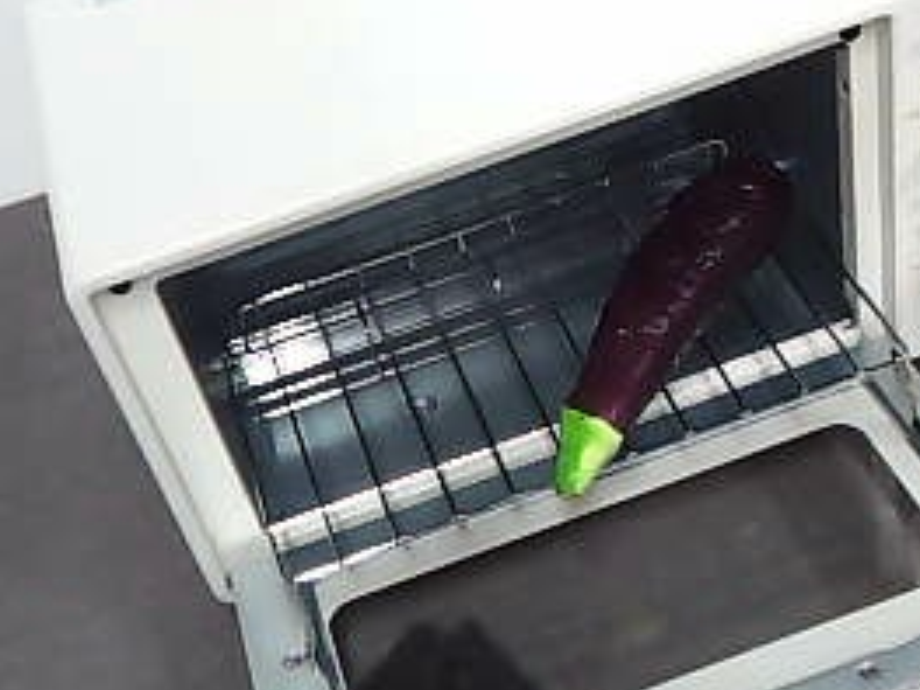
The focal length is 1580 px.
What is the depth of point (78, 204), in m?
0.554
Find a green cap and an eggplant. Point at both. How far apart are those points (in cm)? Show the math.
Green cap: pixel (592, 443), depth ≈ 57.4 cm
Eggplant: pixel (722, 222), depth ≈ 61.1 cm
Difference in the image plane ≈ 9.9 cm
Depth difference = 61.1 - 57.4 = 3.7 cm
Straight-line distance = √(difference in the image plane² + depth difference²) = √(9.9² + 3.7²) = 10.6 cm
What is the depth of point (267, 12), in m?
0.619
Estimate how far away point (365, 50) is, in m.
0.586
